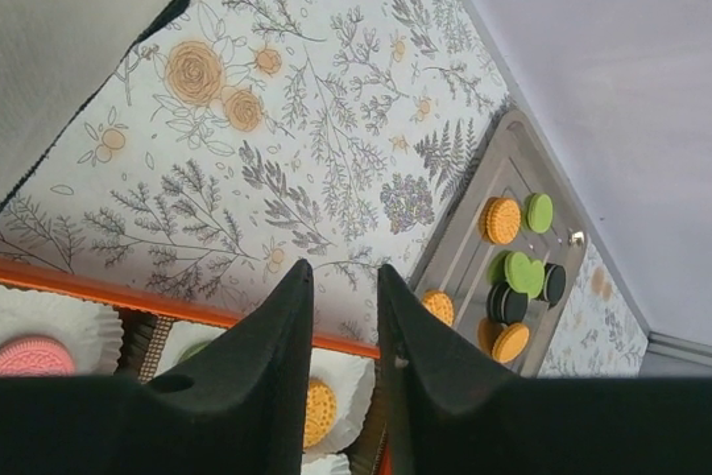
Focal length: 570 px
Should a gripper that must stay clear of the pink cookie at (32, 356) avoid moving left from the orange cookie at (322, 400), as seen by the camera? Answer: yes
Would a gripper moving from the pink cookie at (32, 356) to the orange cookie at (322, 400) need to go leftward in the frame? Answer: no
